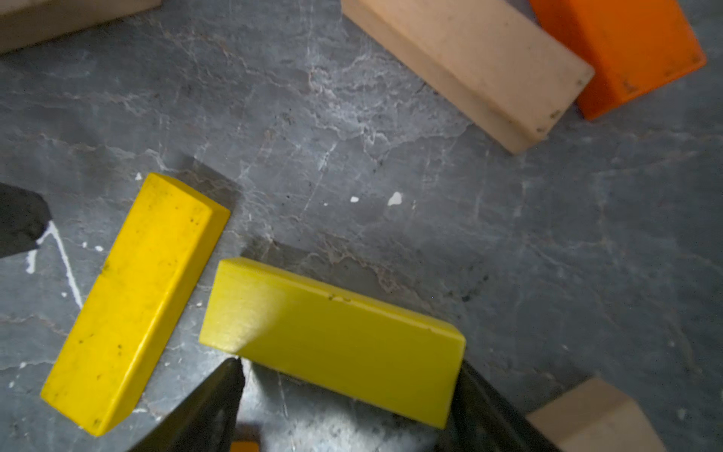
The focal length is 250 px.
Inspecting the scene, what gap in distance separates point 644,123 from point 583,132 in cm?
2.1

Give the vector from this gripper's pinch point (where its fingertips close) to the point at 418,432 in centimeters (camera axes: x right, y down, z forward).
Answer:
(2.6, 2.2, 0.1)

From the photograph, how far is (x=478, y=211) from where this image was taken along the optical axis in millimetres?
97

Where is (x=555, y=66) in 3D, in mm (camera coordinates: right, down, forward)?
(67, -48, 82)

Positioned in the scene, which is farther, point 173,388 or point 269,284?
point 173,388

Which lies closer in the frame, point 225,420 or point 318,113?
point 225,420

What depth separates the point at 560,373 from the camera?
0.305ft

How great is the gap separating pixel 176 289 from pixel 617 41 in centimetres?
16.9

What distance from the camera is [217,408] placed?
77mm

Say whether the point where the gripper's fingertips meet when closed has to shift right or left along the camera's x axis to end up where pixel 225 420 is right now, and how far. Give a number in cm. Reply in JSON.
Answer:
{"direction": "left", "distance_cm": 4.1}

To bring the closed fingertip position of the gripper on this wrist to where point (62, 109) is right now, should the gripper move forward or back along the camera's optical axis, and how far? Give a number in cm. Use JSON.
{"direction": "forward", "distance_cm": 1.8}

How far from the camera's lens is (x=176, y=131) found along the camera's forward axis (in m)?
0.108

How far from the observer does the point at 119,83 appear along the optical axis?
0.364 ft

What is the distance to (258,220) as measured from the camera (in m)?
0.104

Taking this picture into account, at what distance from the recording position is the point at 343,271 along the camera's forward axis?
10.0 cm

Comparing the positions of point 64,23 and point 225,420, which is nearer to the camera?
point 225,420

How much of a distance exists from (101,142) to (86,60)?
0.036 meters

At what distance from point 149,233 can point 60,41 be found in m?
0.101

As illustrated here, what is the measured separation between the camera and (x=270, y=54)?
10.6 cm

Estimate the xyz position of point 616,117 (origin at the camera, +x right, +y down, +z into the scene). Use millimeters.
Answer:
(100, -38, 94)

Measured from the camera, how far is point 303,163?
103 mm

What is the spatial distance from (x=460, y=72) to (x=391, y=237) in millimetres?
58

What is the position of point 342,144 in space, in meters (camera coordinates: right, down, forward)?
(-0.002, -0.031, 0.102)

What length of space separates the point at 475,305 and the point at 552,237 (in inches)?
1.46

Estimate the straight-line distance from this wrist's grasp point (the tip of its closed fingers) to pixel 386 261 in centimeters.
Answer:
4.1
